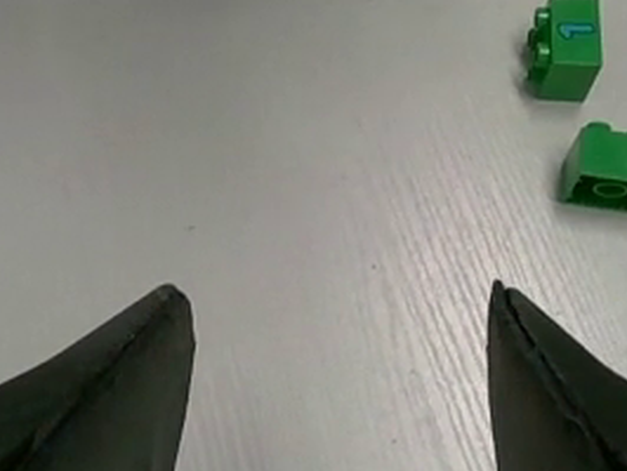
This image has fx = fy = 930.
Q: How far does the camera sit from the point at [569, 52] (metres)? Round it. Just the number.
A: 0.34
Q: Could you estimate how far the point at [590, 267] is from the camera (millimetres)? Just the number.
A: 349
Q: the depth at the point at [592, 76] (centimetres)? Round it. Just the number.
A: 35
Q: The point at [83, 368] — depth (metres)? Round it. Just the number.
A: 0.11
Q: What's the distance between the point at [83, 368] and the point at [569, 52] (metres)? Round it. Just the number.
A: 0.28
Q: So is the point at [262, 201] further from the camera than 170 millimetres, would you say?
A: Yes.
